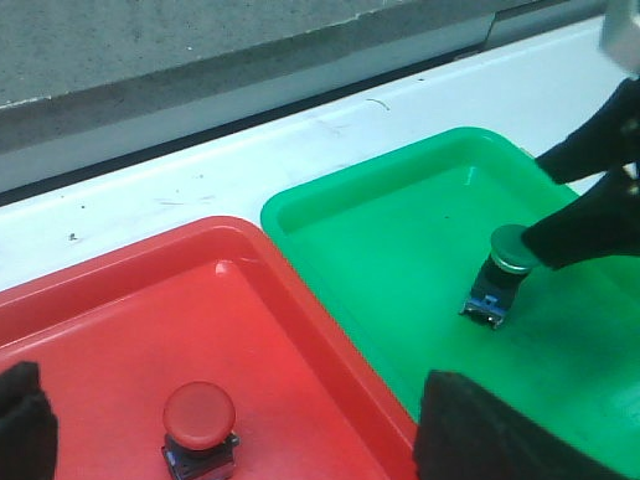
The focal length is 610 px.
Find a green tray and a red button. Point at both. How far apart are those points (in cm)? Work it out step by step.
Green tray: at (385, 236), depth ~ 51.3 cm
Red button: at (197, 412), depth ~ 32.0 cm
Offset in the image plane ~ 17.7 cm
Depth offset = 51.3 - 32.0 = 19.3 cm
Total distance = sqrt(offset in the image plane**2 + depth offset**2) = sqrt(17.7**2 + 19.3**2) = 26.2 cm
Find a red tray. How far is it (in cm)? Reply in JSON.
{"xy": [197, 303], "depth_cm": 45.9}
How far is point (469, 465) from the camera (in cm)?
9.2
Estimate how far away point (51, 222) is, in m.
0.506
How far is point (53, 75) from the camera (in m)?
0.479
